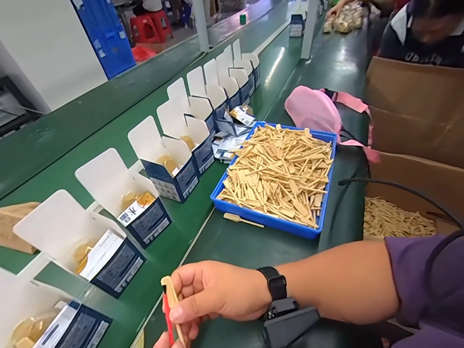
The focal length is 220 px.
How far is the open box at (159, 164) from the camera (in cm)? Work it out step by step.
Edge pixels: (142, 121), (188, 196)
Physical span ≈ 20.4 cm
Apparent span = √((188 − 142)² + (196 − 121)²) = 88 px
Depth = focal length × physical span ÷ apparent span = 220 × 20.4 ÷ 88 = 51.0 cm
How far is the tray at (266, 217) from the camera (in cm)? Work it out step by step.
Edge pixels: (212, 192), (323, 226)
Physical span ≈ 28.4 cm
Apparent span = √((323 − 212)² + (226 − 192)²) = 116 px
Depth = focal length × physical span ÷ apparent span = 220 × 28.4 ÷ 116 = 53.9 cm
